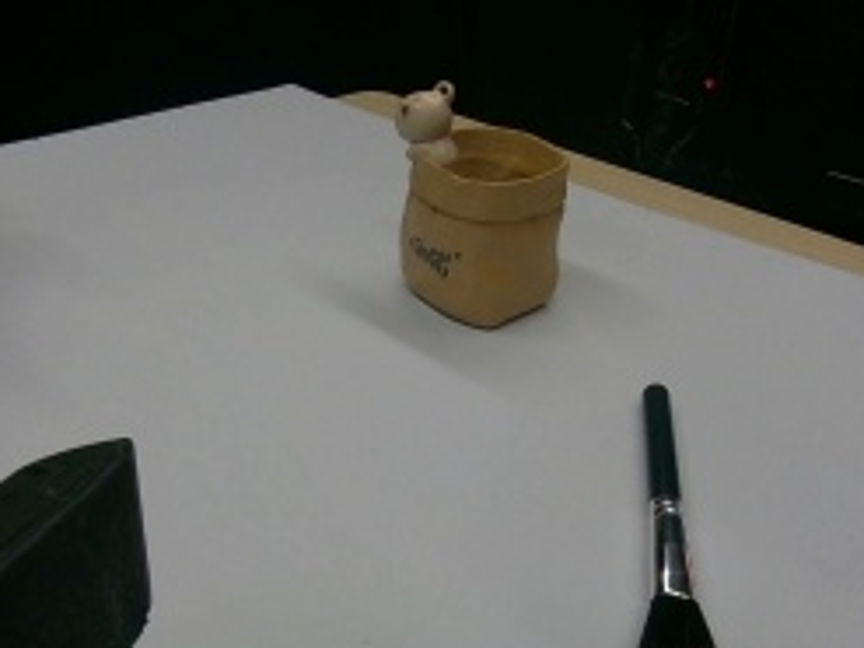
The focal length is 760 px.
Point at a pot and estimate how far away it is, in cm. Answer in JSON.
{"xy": [484, 218], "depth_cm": 34.6}
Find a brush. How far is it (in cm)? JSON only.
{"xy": [662, 541], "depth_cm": 26.1}
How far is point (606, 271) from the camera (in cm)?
43.9
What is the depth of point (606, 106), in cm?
182.1
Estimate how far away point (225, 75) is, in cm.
98.0
